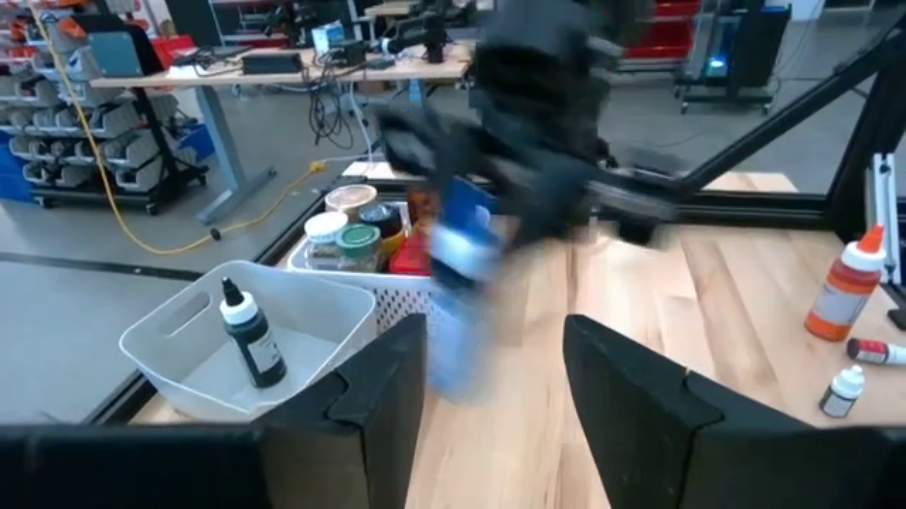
**Which thirds line could the white bin at (177, 344) reach without crossing the centre of the frame: right or left?**
Left.

**After spinning the image half a turn, is the white bin at (177, 344) on the right-hand side?**
Yes.

**In the camera view, is neither 'the gripper is right of the white-lidded jar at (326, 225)' nor 'the white-lidded jar is left of the gripper' false?**
Yes.

